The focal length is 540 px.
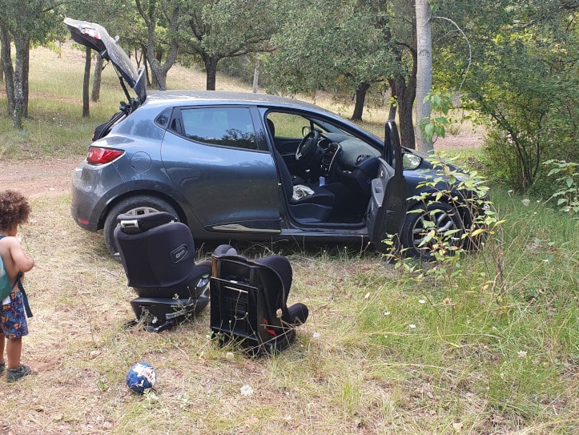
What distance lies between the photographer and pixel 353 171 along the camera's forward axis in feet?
18.7

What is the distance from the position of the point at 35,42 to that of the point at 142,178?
1325 cm

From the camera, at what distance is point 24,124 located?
15.3m

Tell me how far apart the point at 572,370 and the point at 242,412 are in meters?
2.18

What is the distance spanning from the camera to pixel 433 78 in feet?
32.9

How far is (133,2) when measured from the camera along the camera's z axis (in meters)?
17.7

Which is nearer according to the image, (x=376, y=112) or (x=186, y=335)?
(x=186, y=335)

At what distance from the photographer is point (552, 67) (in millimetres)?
9159

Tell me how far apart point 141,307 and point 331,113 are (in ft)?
9.81

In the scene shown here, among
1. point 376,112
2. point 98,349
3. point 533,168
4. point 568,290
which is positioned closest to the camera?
point 98,349

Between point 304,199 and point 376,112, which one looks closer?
point 304,199

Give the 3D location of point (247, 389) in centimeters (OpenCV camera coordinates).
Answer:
(-26, 105, 332)

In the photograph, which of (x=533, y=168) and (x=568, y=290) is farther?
(x=533, y=168)

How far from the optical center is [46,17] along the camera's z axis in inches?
557

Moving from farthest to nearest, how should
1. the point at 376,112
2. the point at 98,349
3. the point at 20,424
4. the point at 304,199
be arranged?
the point at 376,112 > the point at 304,199 > the point at 98,349 > the point at 20,424

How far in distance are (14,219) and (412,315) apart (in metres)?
2.86

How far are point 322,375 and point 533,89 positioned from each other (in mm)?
6732

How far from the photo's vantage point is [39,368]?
347cm

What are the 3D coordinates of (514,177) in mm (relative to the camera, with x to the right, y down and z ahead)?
(3973, -715, 9718)

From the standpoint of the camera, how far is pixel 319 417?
310 centimetres

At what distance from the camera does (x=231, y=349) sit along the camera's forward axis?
373 centimetres

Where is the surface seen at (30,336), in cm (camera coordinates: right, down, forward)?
(-188, 86, 384)

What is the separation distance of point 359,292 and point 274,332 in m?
1.31
